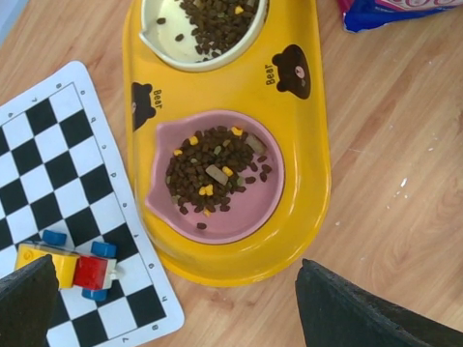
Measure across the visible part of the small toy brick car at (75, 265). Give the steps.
True size ≈ 10.0 cm
Endpoints: (18, 253), (114, 274)
Size in pixels = √((114 − 18)² + (274 − 253)²) = 98 px
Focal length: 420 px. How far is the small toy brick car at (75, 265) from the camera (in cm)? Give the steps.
Distance = focal length × true size / size in pixels = 420 × 10.0 / 98 = 42.9 cm
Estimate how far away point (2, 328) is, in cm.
10.3
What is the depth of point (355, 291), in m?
0.11
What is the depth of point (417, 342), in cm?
7.9
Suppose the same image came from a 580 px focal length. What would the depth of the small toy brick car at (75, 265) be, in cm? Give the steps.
Distance = focal length × true size / size in pixels = 580 × 10.0 / 98 = 59.2 cm
